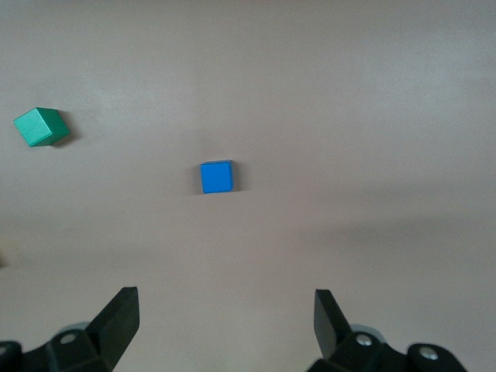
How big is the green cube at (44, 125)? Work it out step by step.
Real span ≈ 6.9 cm
Opposite edges: (23, 138), (60, 116)
Span in the image = sqrt((60 - 23)^2 + (138 - 116)^2) = 43 px
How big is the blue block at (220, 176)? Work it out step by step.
Real span ≈ 5.4 cm
Opposite edges: (200, 178), (233, 175)
Span in the image = sqrt((233 - 200)^2 + (178 - 175)^2) = 33 px
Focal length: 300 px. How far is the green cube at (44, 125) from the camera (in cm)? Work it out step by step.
Distance from the camera = focal length * real span / span in the image = 300 * 6.9 / 43 = 48.1 cm
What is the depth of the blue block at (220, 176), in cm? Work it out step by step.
Distance from the camera = focal length * real span / span in the image = 300 * 5.4 / 33 = 49.1 cm
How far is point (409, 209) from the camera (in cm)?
55.7
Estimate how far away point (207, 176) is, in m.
0.499
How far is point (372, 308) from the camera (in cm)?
59.6
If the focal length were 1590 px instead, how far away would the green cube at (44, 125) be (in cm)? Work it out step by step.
Distance from the camera = focal length * real span / span in the image = 1590 * 6.9 / 43 = 255.1 cm
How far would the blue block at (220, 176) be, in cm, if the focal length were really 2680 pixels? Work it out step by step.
Distance from the camera = focal length * real span / span in the image = 2680 * 5.4 / 33 = 438.5 cm
